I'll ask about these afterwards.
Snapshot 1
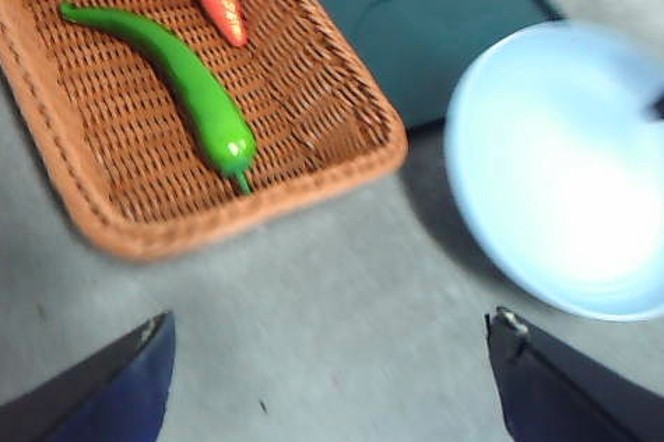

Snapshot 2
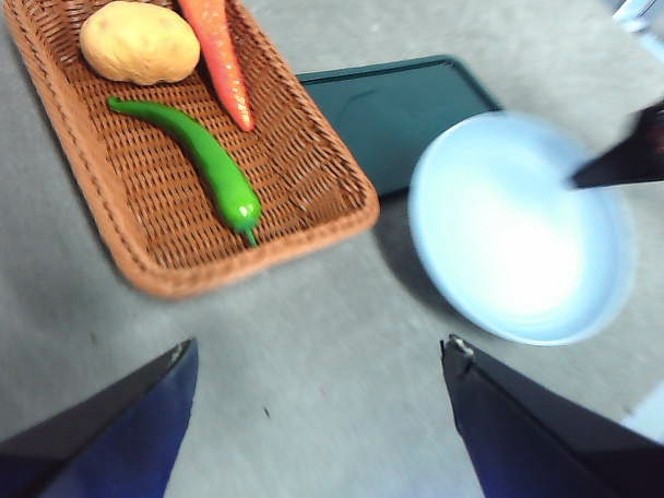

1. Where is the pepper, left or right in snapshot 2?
left
